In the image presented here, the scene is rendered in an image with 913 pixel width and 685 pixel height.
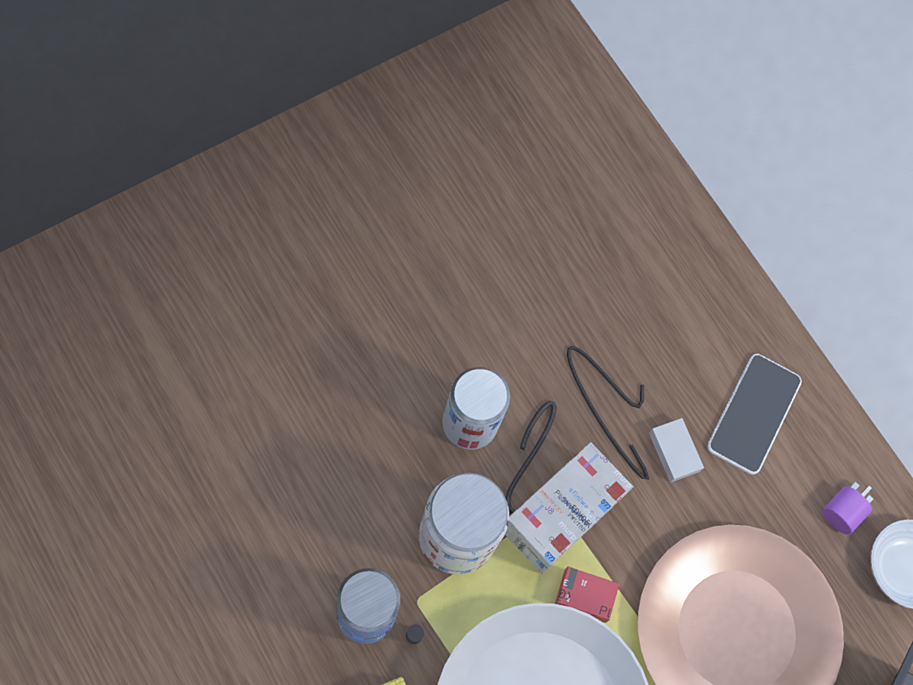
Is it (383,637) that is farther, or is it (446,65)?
(446,65)

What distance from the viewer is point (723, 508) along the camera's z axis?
1581 millimetres

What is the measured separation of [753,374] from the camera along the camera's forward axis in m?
1.630

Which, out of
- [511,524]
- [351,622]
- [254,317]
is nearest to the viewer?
[351,622]

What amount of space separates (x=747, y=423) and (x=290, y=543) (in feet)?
1.840

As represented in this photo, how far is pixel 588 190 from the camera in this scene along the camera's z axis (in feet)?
5.575

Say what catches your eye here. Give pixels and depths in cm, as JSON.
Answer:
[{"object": "phone", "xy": [754, 414], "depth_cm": 161.4}, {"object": "can", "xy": [367, 605], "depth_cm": 138.8}]

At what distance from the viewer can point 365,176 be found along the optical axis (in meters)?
1.678

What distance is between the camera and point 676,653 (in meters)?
1.514

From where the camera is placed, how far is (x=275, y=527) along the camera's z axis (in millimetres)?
1528

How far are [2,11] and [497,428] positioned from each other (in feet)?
2.250

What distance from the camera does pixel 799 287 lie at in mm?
2350

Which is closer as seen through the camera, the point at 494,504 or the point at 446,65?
the point at 494,504

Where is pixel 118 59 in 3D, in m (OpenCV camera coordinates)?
(-0.351, -0.293, 1.390)

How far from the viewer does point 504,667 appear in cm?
149.6

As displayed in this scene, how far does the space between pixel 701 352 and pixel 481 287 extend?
0.281 meters

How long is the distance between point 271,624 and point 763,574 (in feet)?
1.859

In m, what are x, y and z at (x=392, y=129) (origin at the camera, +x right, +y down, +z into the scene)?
(-0.082, -0.270, 1.702)
